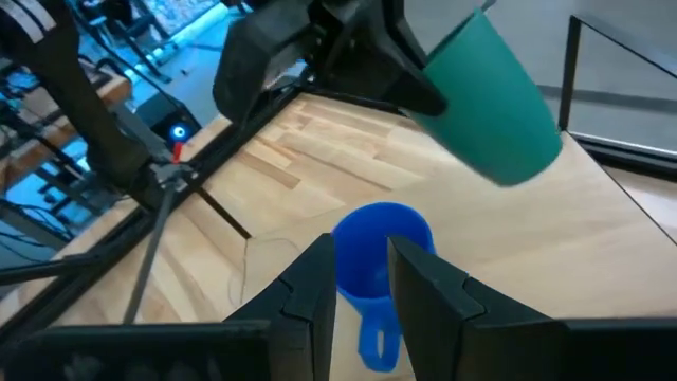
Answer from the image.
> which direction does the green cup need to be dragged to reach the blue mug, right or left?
left
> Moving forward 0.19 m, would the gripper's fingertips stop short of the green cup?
no
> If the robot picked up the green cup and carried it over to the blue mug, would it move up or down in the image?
down
